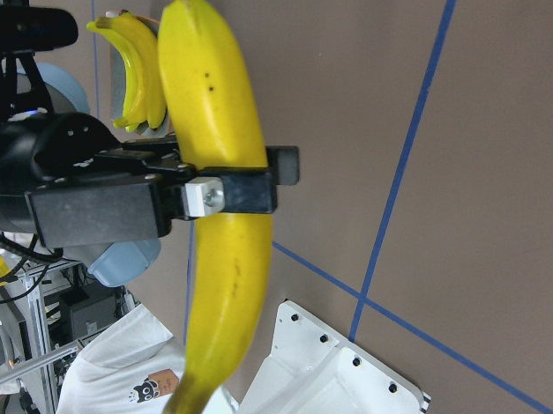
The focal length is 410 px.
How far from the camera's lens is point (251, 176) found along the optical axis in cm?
17.7

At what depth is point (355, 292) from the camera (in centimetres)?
58.9

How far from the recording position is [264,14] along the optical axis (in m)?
0.58

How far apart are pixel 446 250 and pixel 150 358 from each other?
36.29 inches

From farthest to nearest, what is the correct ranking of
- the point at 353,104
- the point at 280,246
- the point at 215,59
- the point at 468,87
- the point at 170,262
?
the point at 170,262
the point at 280,246
the point at 353,104
the point at 468,87
the point at 215,59

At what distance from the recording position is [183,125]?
0.19 meters

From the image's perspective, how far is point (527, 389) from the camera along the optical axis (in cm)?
45.1

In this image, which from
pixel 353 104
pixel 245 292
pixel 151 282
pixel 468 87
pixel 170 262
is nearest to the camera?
pixel 245 292

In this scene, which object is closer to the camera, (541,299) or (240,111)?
(240,111)

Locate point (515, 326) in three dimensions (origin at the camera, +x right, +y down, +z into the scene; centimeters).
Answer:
(26.2, 13.1, 44.4)

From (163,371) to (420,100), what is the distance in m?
1.00

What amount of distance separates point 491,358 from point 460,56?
0.34m

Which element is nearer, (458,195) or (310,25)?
(458,195)

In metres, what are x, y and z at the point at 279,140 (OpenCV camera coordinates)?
(0.004, -0.101, 0.617)

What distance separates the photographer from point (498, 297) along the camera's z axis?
45.0 centimetres

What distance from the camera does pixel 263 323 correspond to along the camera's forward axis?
2.490 ft

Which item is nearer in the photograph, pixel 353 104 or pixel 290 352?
pixel 353 104

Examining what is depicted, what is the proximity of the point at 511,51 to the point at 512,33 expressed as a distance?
17 millimetres

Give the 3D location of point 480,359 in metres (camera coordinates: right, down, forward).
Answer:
(0.242, 0.182, 0.481)

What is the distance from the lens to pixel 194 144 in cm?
19.3

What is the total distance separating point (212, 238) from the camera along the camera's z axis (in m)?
0.20

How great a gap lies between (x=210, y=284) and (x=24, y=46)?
0.515 ft

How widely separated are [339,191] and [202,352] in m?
0.39
